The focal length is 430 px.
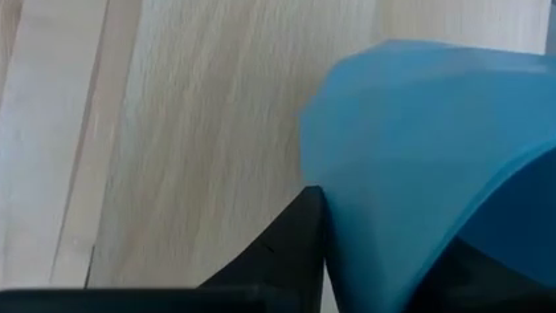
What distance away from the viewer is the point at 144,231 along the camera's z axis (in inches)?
6.47

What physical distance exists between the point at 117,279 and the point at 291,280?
12.0cm

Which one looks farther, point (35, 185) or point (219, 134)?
point (35, 185)

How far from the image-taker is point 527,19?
221 mm

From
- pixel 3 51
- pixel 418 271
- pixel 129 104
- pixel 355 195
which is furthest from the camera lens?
pixel 3 51

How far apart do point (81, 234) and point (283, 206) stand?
158mm

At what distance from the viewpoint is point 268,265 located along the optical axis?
6.6 cm

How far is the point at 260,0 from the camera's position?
0.570 feet

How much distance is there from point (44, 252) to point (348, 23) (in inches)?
8.83

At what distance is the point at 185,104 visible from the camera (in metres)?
0.17

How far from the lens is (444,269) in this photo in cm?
6.3

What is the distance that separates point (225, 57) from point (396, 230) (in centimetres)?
11.6

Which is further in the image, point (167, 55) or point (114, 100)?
point (114, 100)

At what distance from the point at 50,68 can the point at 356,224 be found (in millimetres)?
246

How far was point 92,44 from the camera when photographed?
273 millimetres

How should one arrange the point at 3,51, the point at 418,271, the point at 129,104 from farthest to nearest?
the point at 3,51
the point at 129,104
the point at 418,271

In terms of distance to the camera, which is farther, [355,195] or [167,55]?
[167,55]

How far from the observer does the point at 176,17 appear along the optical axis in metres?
0.16

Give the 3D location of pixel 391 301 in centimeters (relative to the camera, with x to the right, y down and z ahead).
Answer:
(1.8, 2.3, 7.0)

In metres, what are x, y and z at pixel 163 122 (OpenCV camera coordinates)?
(-0.043, -0.013, 0.164)

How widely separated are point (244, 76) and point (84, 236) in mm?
170

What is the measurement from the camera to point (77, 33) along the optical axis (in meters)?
0.27

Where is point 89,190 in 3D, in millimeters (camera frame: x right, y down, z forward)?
(-118, 21, 277)
